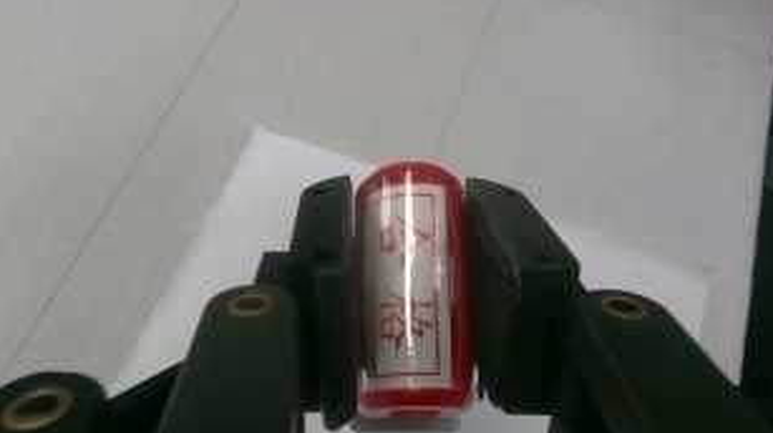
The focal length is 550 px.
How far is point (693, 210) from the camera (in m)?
0.183
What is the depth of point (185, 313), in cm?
16.1
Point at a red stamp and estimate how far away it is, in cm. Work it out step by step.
Pixel: (409, 298)
Endpoints: (411, 162), (415, 421)
Span in the image = sqrt((415 - 411)^2 + (421 - 162)^2) = 259 px
Real span: about 5.0 cm
Depth = focal length * real span / span in the image = 550 * 5.0 / 259 = 10.6 cm
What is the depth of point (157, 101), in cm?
18.8
